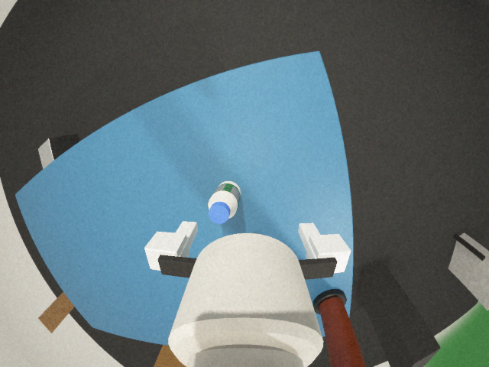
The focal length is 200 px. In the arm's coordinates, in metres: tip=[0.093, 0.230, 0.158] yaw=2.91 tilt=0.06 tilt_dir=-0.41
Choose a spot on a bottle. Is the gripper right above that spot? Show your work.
Bottle: at (224, 202)
Where the gripper would land: (254, 173)
Error right in the image: about -0.042 m
Error up in the image: about -0.023 m
Image right, in the arm's axes = (cos(yaw), sin(yaw)) = (cos(2.91), sin(2.91)) = (-0.973, 0.230)
Image up, in the arm's axes = (-sin(yaw), cos(yaw)) = (-0.230, -0.973)
Move = error right * image right + error up * image up = -0.042 * (-0.973, 0.230) + (-0.023) * (-0.230, -0.973) = (0.046, 0.013) m
New position = tip + move = (0.093, 0.230) + (0.046, 0.013) = (0.139, 0.243) m
Distance to move = sqrt(0.046^2 + 0.013^2) = 0.048 m
Lined up (within 0.02 m)? 0.048 >= 0.02, so no
